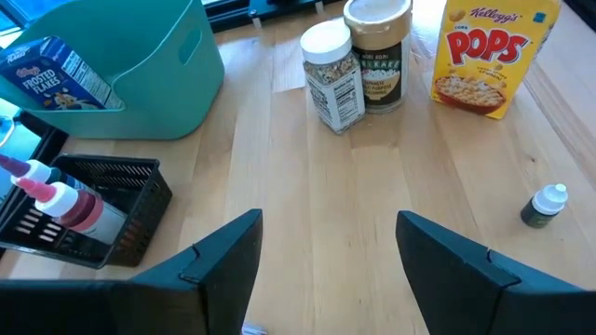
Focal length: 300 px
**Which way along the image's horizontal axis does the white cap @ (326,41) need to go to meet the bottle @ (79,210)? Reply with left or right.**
Left

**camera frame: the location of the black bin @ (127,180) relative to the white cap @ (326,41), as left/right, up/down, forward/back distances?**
Left by 0.226 m, down by 0.124 m, forward by 0.091 m

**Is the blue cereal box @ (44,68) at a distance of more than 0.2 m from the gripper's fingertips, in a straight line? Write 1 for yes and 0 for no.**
1

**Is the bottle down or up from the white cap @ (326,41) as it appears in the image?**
Down

